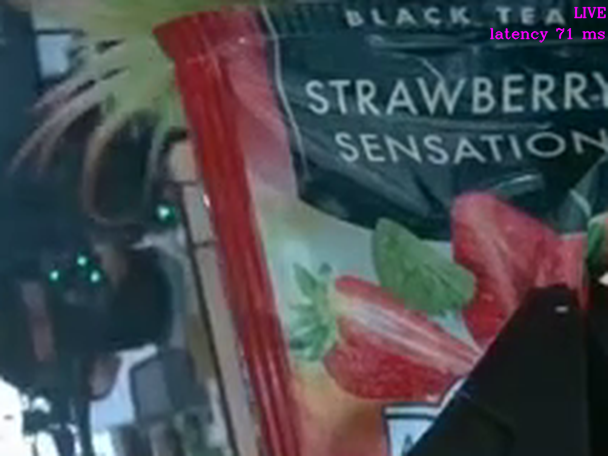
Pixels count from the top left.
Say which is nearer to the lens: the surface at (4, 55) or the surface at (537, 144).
the surface at (537, 144)
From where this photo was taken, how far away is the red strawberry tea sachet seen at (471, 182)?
10.3 cm
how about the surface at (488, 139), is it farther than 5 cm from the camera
yes
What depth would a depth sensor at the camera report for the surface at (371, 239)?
11.1 cm
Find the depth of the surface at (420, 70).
10.2 cm
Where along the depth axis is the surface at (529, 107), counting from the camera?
9.8 cm
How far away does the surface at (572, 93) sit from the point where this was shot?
9.7 cm
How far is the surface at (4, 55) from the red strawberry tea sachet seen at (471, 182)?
286.5 cm
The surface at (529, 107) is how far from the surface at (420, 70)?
1.3 cm
